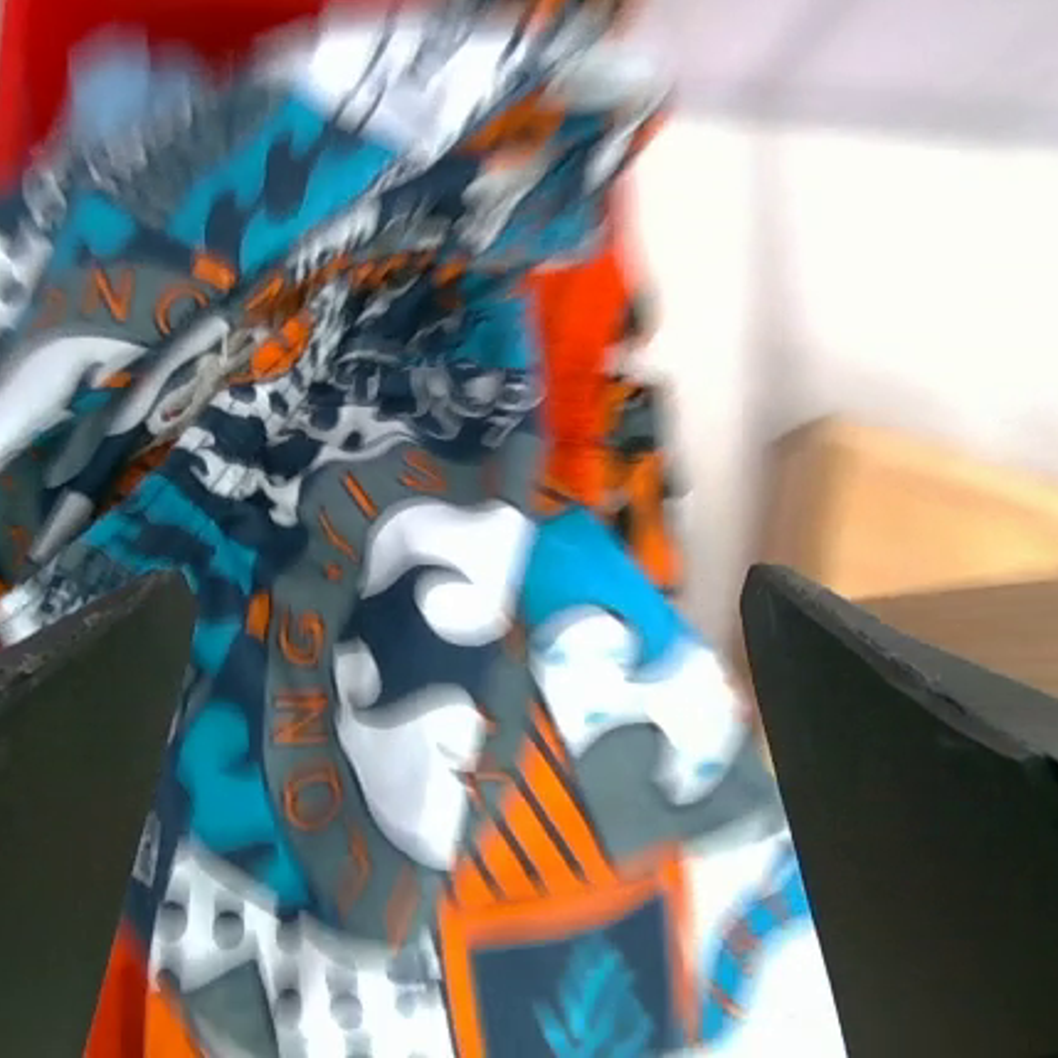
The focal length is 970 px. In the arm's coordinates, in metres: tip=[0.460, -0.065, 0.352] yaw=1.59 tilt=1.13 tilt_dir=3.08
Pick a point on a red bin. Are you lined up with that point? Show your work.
Red bin: pixel (48, 23)
Where the gripper would land if it went straight down: (381, 646)
Error right in the picture ≈ -0.151 m
Error up in the picture ≈ 0.295 m
Picture right, in the arm's axes = (cos(yaw), sin(yaw)) = (cos(1.59), sin(1.59)) = (-0.019, 1.000)
Picture up, in the arm's axes = (-sin(yaw), cos(yaw)) = (-1.000, -0.019)
Move = error right × picture right + error up × picture up = -0.151 × (-0.019, 1.000) + 0.295 × (-1.000, -0.019) = (-0.292, -0.157) m
Target = tip + move = (0.460, -0.065) + (-0.292, -0.157) = (0.168, -0.222) m
Length of the move = √((-0.292)² + (-0.157)²) = 0.332 m
Lined up (within 0.02 m)? 0.332 ≥ 0.02, so no
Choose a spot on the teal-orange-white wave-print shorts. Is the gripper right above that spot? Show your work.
Teal-orange-white wave-print shorts: pixel (395, 516)
Where the gripper would land if it went straight down: (381, 646)
Error right in the picture ≈ 0.004 m
Error up in the picture ≈ 0.039 m
Picture right, in the arm's axes = (cos(yaw), sin(yaw)) = (cos(1.59), sin(1.59)) = (-0.019, 1.000)
Picture up, in the arm's axes = (-sin(yaw), cos(yaw)) = (-1.000, -0.019)
Move = error right × picture right + error up × picture up = 0.004 × (-0.019, 1.000) + 0.039 × (-1.000, -0.019) = (-0.039, 0.003) m
Target = tip + move = (0.460, -0.065) + (-0.039, 0.003) = (0.421, -0.062) m
Length of the move = √((-0.039)² + 0.003²) = 0.039 m
Lined up (within 0.02 m)? 0.039 ≥ 0.02, so no
